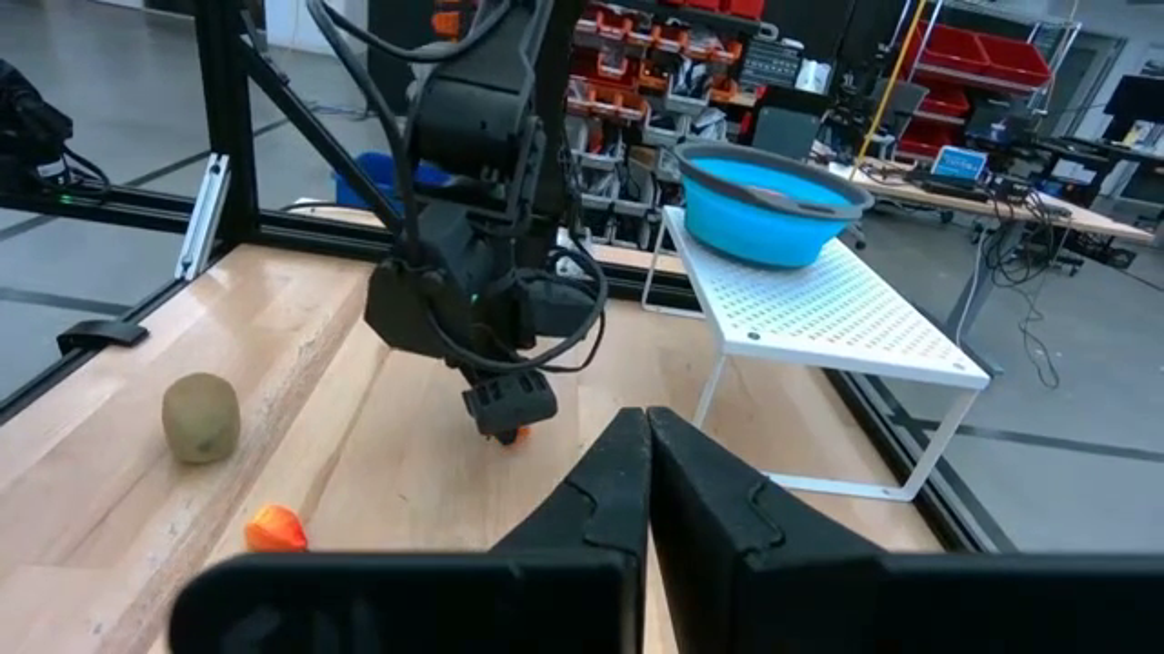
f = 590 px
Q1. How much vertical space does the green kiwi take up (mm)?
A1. around 46 millimeters

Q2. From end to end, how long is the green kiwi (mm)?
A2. around 64 millimeters

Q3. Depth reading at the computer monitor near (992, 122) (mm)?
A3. around 4003 millimeters

